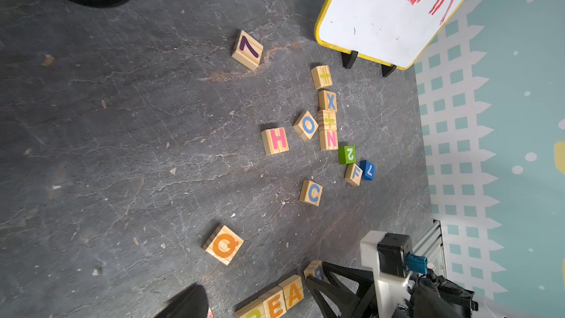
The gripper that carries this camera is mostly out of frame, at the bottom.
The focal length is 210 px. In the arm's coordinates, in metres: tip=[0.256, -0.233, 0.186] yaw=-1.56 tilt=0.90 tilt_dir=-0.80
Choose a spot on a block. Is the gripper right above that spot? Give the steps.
Block: pixel (249, 48)
Going straight down, the gripper lands at: (197, 243)
Gap right in the picture ≈ 0.043 m
Gap up in the picture ≈ 0.214 m
Picture right, in the arm's axes = (cos(yaw), sin(yaw)) = (cos(-1.56), sin(-1.56)) = (0.011, -1.000)
Picture up, in the arm's axes = (-sin(yaw), cos(yaw)) = (1.000, 0.011)
Move = gap right × picture right + gap up × picture up = 0.043 × (0.011, -1.000) + 0.214 × (1.000, 0.011) = (0.214, -0.041) m
Target = tip + move = (0.256, -0.233) + (0.214, -0.041) = (0.470, -0.274) m
Distance to move = √(0.214² + (-0.041)²) = 0.218 m
Lined up (within 0.02 m)? 0.218 ≥ 0.02, so no
